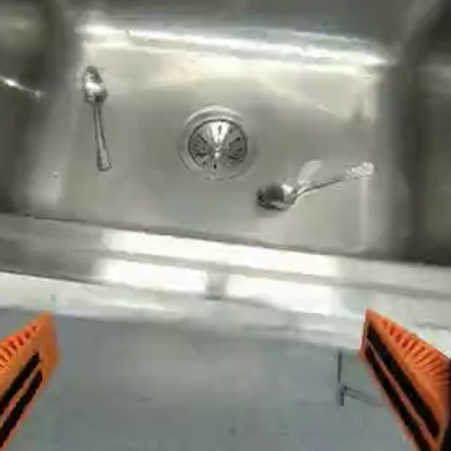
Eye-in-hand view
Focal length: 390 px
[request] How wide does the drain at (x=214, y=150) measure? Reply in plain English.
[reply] About 9.3 cm across.
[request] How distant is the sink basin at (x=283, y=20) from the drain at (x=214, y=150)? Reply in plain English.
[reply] Around 21.4 cm, point to point.
